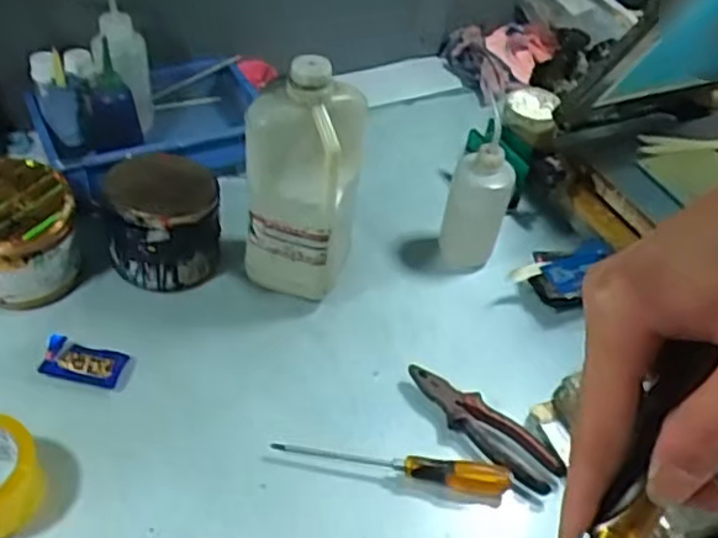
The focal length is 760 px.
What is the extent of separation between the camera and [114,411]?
0.80 meters

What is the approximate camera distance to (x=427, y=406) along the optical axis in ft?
2.77

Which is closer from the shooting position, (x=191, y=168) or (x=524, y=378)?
(x=524, y=378)

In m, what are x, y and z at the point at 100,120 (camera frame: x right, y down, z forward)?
(-0.350, -0.201, 1.028)

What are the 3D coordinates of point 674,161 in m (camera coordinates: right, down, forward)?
(0.454, -0.156, 1.094)

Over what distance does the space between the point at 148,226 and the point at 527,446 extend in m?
0.48

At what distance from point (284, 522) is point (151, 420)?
17.9cm

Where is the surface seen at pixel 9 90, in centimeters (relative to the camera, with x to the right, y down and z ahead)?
(-51.1, -26.0, 110.8)

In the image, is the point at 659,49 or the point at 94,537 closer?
the point at 94,537

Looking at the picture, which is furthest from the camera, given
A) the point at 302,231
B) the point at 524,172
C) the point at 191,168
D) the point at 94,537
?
the point at 524,172

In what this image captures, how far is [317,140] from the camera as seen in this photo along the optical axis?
0.80 metres

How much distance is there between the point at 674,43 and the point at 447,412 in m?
0.51

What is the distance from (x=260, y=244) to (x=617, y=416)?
2.140ft

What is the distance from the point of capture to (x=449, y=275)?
1.00m

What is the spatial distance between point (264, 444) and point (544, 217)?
1.728 feet

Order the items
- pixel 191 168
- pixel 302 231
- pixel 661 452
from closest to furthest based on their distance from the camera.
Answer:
pixel 661 452
pixel 302 231
pixel 191 168

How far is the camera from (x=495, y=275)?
3.304 feet

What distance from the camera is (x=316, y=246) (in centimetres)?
86.1

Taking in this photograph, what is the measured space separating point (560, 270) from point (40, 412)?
2.048 feet

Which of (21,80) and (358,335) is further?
(21,80)

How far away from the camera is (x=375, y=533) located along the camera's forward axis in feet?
2.44

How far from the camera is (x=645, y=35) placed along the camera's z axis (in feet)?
2.80

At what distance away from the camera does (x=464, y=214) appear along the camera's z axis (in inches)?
37.20
